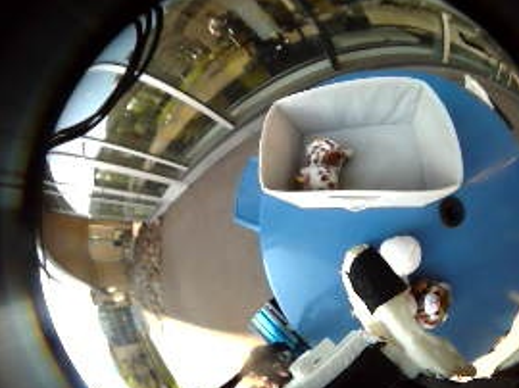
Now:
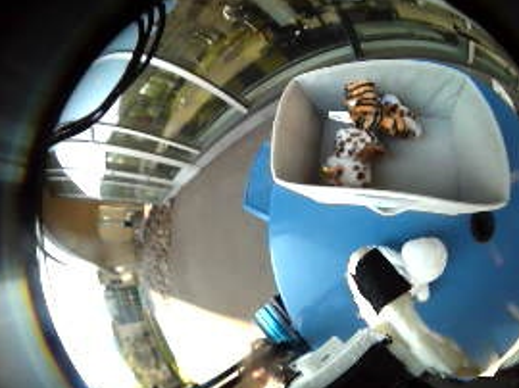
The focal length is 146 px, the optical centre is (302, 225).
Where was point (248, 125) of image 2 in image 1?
[234, 141]
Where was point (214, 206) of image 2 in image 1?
[203, 221]
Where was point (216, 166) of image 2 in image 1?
[203, 182]
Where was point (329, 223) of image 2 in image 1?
[313, 225]
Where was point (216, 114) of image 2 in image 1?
[202, 130]
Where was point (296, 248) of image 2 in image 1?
[286, 251]
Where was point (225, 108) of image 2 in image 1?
[211, 124]
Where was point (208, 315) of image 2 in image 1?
[204, 333]
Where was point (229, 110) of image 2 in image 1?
[215, 126]
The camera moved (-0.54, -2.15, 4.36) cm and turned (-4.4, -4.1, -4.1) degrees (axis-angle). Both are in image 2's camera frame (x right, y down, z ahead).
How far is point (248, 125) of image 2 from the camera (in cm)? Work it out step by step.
In image 1: (234, 141)
Lens distortion: too large to triangulate
Depth ~ 149.2 cm
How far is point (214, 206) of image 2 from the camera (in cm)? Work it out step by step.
In image 1: (203, 221)
Lens distortion: too large to triangulate
Depth ~ 185.9 cm
